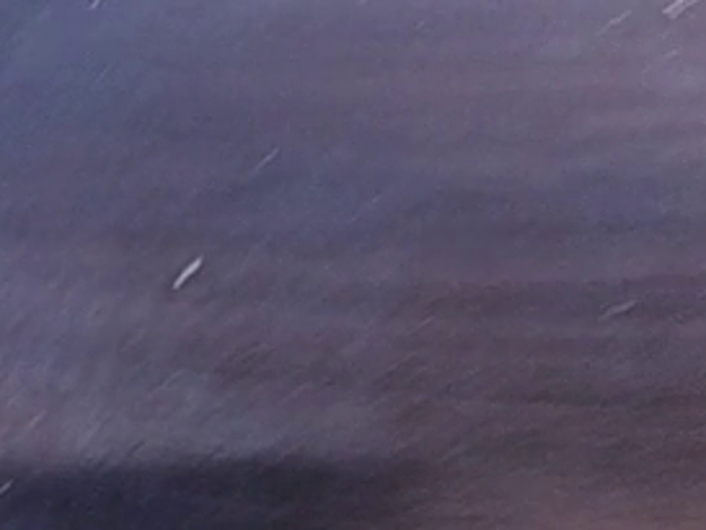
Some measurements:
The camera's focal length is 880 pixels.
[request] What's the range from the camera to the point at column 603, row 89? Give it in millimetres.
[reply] 331 mm.
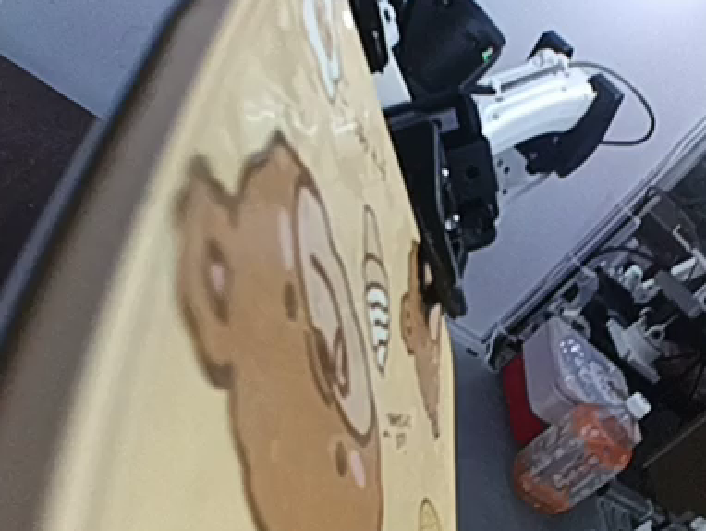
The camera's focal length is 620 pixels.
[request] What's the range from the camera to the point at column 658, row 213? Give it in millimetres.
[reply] 853 mm.
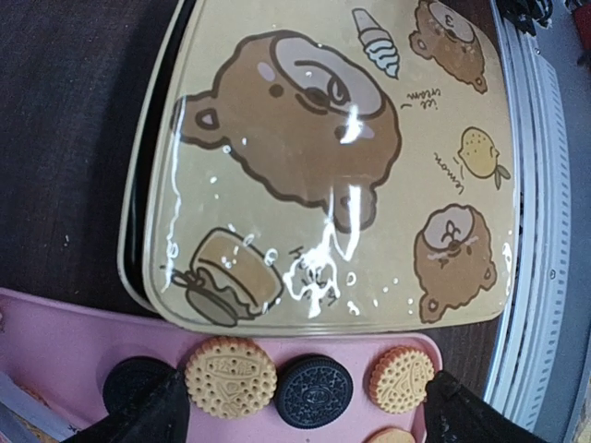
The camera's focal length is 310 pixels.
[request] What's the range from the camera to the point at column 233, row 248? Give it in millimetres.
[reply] 99 mm.
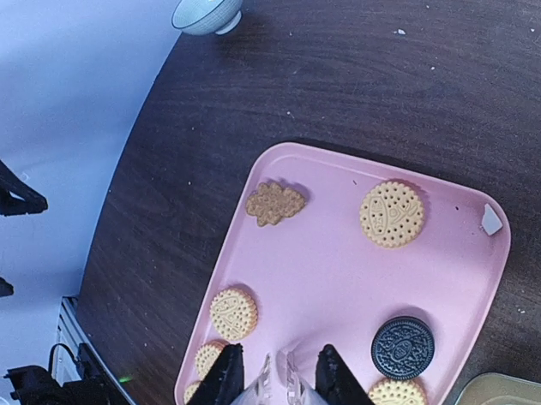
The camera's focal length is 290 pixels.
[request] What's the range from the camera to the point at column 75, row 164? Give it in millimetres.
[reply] 408 mm.
